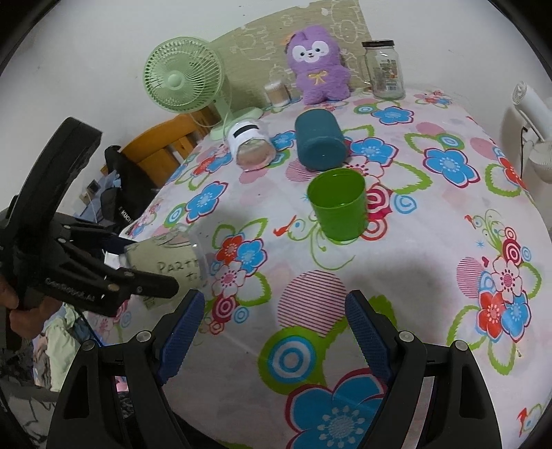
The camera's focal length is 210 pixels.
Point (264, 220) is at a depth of 248 millimeters.
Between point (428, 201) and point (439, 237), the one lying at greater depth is point (428, 201).
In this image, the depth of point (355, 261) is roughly 172 millimeters.
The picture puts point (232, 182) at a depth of 335 millimeters.
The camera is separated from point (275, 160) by 328 millimeters.
